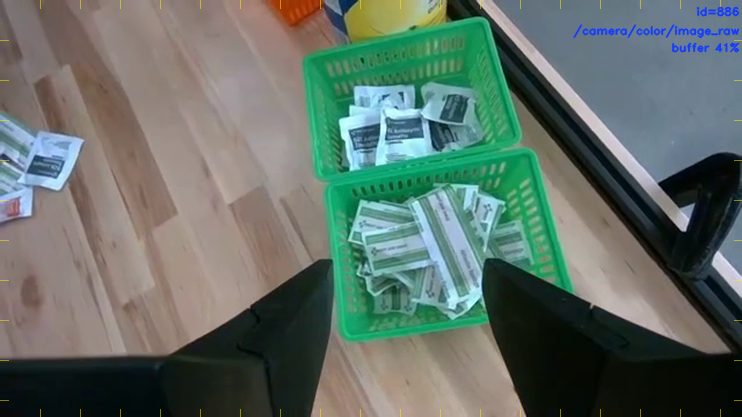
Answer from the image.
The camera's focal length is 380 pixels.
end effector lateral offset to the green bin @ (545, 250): 10.3 cm to the right
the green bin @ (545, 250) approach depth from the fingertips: 13.2 cm
